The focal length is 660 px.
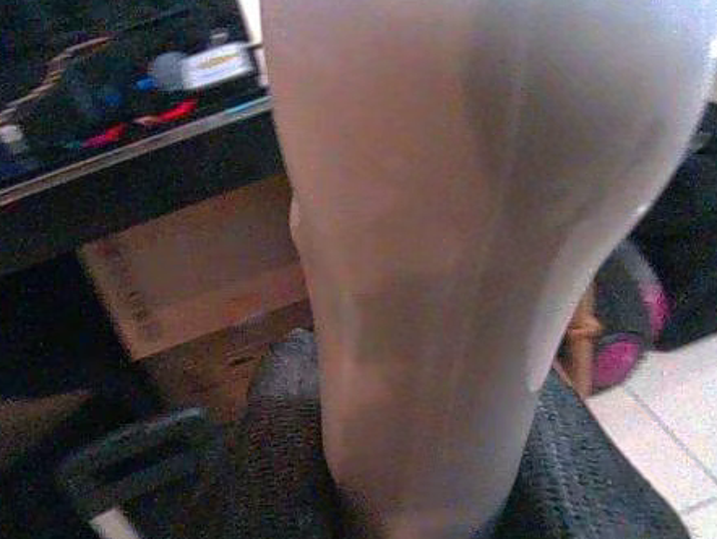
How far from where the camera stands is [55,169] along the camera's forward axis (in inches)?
19.91

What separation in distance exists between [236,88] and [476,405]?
1.721 feet

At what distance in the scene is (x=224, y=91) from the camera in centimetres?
54.5

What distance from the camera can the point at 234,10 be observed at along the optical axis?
0.926 metres

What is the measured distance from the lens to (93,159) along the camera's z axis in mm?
508

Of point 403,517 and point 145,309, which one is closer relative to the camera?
point 403,517

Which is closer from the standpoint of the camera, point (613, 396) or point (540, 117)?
point (540, 117)

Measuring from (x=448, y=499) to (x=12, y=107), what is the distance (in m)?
0.691

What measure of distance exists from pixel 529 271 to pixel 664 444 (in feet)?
3.545

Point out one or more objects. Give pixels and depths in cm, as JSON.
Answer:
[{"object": "broom handle", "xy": [471, 219], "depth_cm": 6.1}]

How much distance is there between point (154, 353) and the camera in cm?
82.9

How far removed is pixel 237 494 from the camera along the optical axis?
6.3 centimetres

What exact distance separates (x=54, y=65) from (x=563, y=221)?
0.817 metres

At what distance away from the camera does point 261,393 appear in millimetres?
78

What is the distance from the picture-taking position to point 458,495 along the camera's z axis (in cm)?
6.2

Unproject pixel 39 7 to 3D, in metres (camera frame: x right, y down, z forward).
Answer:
(-0.400, -0.327, 0.848)

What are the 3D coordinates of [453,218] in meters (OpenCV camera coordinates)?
(0.009, -0.004, 0.061)
